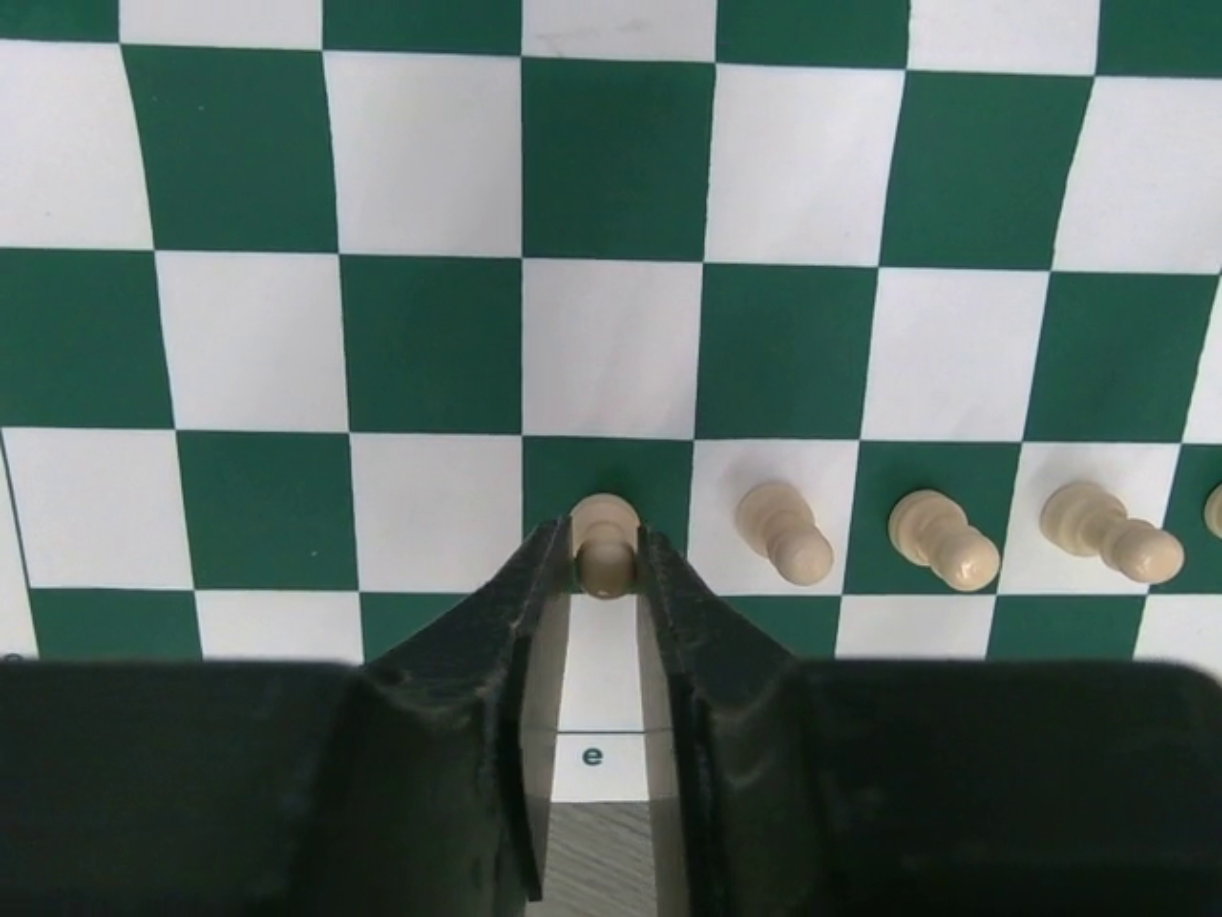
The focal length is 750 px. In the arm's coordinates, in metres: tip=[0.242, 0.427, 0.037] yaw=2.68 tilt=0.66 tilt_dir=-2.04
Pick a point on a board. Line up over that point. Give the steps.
Board: pixel (379, 281)
Going straight down, the gripper lands at: (599, 547)
Offset right in the image ≈ -0.045 m
Offset up in the image ≈ 0.052 m
Image right, in the arm's axes = (cos(yaw), sin(yaw)) = (cos(2.68), sin(2.68)) = (-0.895, 0.445)
Image up, in the arm's axes = (-sin(yaw), cos(yaw)) = (-0.445, -0.895)
Move = offset right * image right + offset up * image up = -0.045 * (-0.895, 0.445) + 0.052 * (-0.445, -0.895) = (0.017, -0.067) m
Goal = tip + move = (0.242, 0.427) + (0.017, -0.067) = (0.259, 0.360) m
Length of the move = sqrt(0.017^2 + (-0.067)^2) = 0.069 m
Lined up before moving (within 0.02 m)? 0.069 >= 0.02, so no
